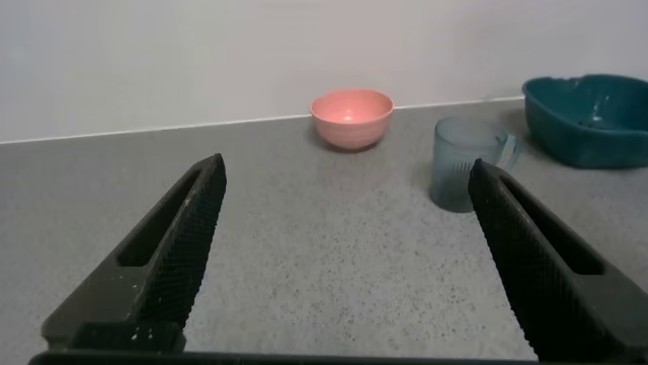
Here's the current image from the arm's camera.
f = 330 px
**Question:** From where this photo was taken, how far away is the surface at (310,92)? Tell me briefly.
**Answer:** The camera sees the surface at (310,92) at a depth of 68.6 centimetres.

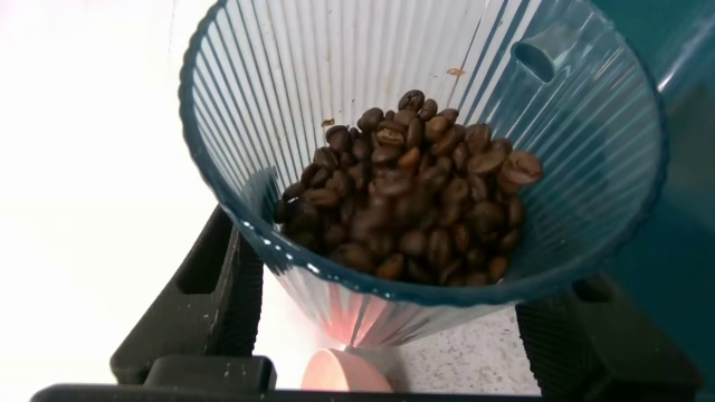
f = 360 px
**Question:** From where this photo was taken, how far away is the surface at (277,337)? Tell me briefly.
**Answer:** The camera sees the surface at (277,337) at a depth of 43.9 centimetres.

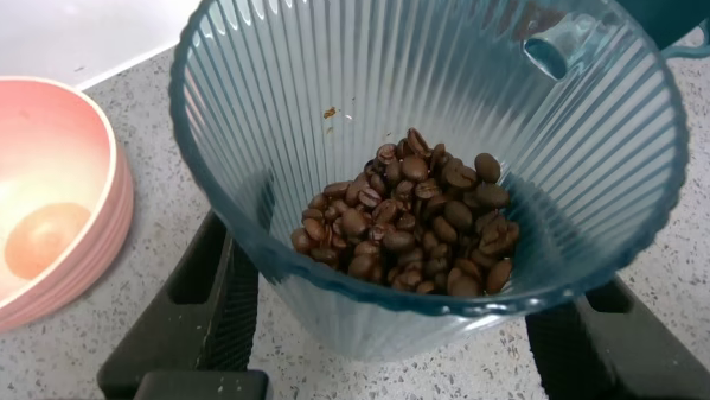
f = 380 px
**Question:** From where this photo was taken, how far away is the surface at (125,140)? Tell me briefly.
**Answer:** The camera sees the surface at (125,140) at a depth of 28.8 centimetres.

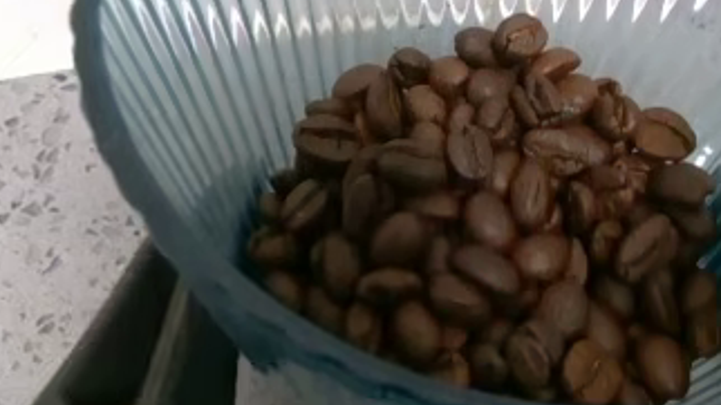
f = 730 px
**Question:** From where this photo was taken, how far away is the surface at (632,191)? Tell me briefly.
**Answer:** The camera sees the surface at (632,191) at a depth of 11.2 centimetres.

